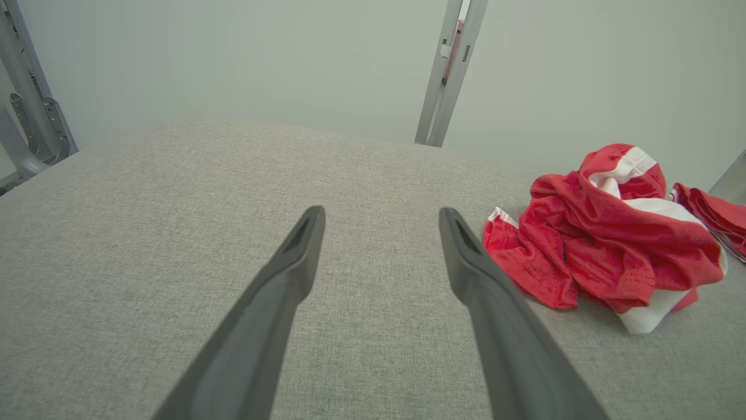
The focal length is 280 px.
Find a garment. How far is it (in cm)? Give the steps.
Position in the image: (606, 239)
Edge pixels: (537, 300), (667, 200)
Size in the image = √((667 - 537)² + (300 - 200)²) = 164 px
Real size ≈ 12.0 cm
Depth = focal length × real size / size in the image = 280 × 12.0 / 164 = 20.5 cm
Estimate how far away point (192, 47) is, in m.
0.66
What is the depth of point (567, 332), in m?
0.21
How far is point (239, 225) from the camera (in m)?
0.24
